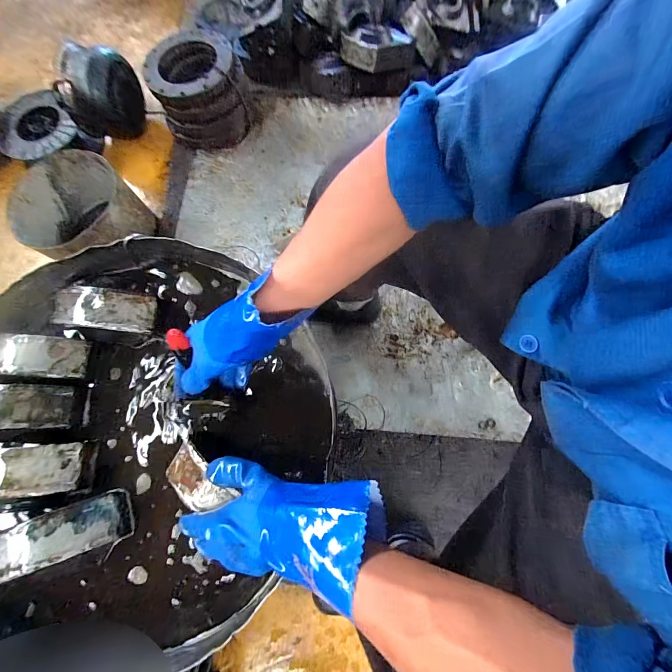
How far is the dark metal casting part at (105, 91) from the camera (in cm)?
101.1
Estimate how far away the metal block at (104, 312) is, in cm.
49.9
